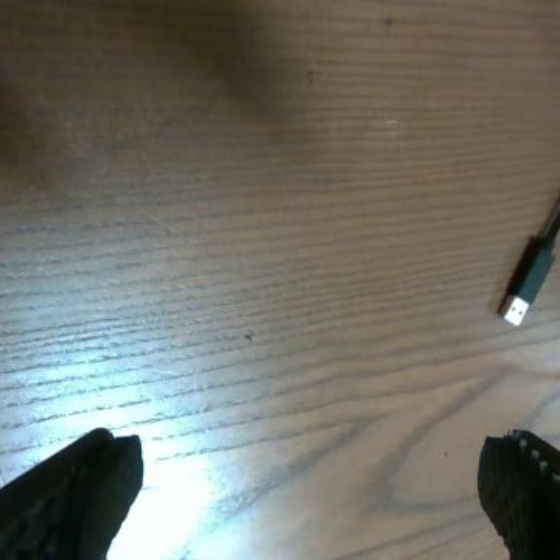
Prompt: what's the side-to-side gap from the fingers to the black USB plug at pixel (535, 263)
Response: right 11.0cm

Prompt: Determine the axial distance between the fingertips and the black USB plug at pixel (535, 263).
Response: 15.7cm

